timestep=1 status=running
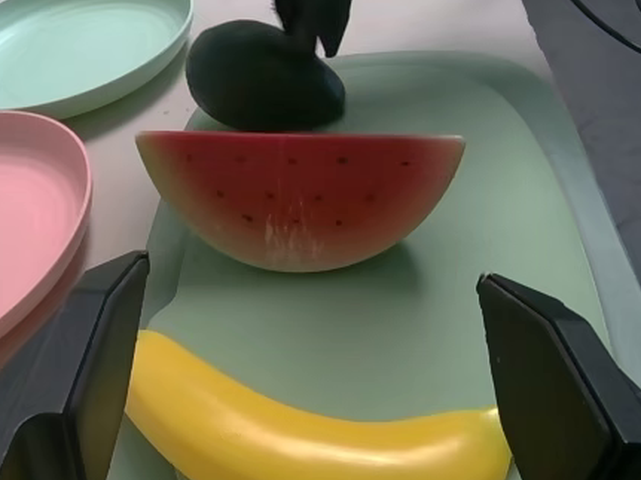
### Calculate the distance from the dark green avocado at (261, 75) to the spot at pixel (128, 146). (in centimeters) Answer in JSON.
{"estimate_cm": 10.2}

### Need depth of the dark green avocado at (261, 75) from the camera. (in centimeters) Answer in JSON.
{"estimate_cm": 31.2}

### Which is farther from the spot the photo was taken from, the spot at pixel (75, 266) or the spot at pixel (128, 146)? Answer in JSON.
{"estimate": "spot at pixel (128, 146)"}

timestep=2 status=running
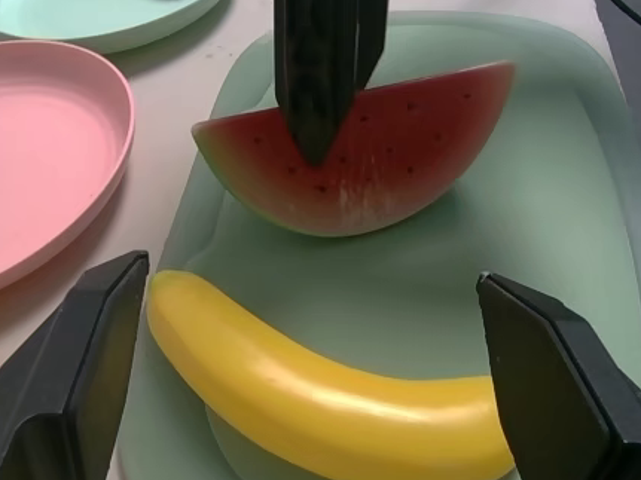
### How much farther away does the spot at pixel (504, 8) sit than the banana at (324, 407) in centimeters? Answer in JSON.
{"estimate_cm": 21.0}

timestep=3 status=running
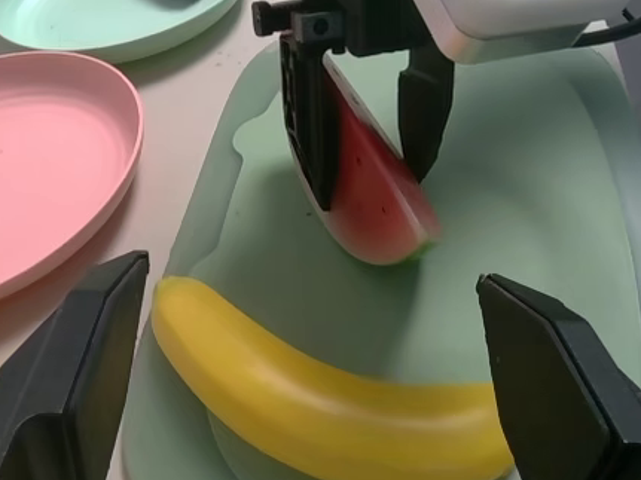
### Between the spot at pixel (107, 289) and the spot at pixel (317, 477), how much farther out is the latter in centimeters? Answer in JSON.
{"estimate_cm": 8.9}

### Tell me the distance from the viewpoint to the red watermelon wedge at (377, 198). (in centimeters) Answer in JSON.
{"estimate_cm": 24.1}

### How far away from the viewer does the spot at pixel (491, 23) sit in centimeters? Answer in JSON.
{"estimate_cm": 15.3}

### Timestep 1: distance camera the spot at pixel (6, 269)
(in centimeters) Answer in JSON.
{"estimate_cm": 29.0}

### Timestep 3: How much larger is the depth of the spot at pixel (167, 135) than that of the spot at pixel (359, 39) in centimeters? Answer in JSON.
{"estimate_cm": 12.2}

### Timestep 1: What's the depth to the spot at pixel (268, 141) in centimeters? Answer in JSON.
{"estimate_cm": 23.5}

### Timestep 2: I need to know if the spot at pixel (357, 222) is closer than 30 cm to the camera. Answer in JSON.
{"estimate": true}

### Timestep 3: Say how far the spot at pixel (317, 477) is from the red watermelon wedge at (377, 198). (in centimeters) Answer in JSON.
{"estimate_cm": 10.9}

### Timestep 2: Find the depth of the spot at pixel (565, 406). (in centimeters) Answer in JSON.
{"estimate_cm": 9.3}

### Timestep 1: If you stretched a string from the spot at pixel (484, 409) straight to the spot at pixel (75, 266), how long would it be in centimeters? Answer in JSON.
{"estimate_cm": 20.7}

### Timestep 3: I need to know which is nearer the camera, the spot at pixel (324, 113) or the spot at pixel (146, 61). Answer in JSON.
{"estimate": "spot at pixel (324, 113)"}

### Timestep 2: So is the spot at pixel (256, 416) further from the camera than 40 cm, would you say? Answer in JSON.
{"estimate": false}

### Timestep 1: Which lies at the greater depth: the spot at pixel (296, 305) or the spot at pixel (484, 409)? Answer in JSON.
{"estimate": "spot at pixel (296, 305)"}

